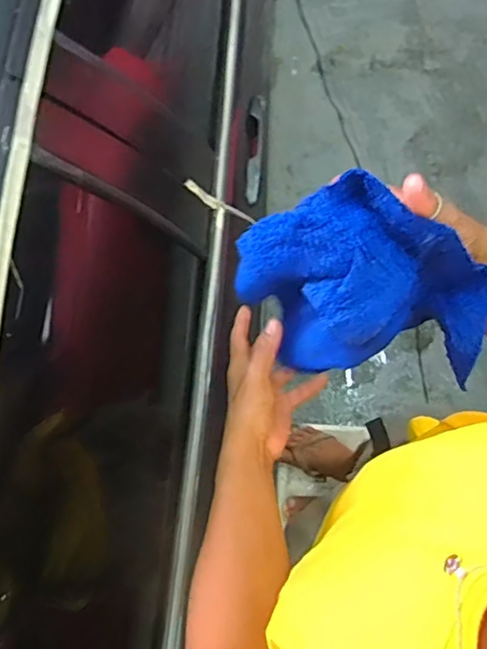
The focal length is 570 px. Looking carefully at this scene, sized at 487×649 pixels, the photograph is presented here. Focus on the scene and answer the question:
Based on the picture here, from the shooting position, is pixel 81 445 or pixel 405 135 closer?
pixel 81 445

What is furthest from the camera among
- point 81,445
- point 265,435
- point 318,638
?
point 81,445

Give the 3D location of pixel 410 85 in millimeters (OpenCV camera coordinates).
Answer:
(652, -933, 2222)

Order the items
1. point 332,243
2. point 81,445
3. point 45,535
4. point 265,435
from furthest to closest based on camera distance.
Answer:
point 81,445, point 45,535, point 265,435, point 332,243

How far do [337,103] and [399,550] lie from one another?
2.135 meters

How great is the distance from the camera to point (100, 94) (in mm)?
1049

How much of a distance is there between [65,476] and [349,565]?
612mm

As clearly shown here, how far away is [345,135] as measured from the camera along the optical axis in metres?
2.161

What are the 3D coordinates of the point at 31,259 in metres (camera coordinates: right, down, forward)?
(-0.350, -0.108, 0.940)

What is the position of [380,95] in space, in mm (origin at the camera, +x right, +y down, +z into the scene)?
(531, -889, 2213)

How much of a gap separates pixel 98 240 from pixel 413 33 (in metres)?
1.846

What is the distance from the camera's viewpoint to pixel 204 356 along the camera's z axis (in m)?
0.891

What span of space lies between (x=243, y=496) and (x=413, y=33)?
91.25 inches

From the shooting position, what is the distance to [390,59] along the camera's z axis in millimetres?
2289

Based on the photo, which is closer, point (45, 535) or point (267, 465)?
point (267, 465)

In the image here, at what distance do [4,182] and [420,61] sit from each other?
2176 millimetres

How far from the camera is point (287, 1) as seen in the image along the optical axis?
89.69 inches

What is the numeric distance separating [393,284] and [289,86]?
6.433ft

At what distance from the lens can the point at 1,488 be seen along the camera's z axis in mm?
771

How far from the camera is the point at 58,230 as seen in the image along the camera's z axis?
3.238 ft

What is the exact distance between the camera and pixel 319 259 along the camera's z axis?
444 mm

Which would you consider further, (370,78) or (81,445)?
(370,78)

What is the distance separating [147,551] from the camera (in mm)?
948
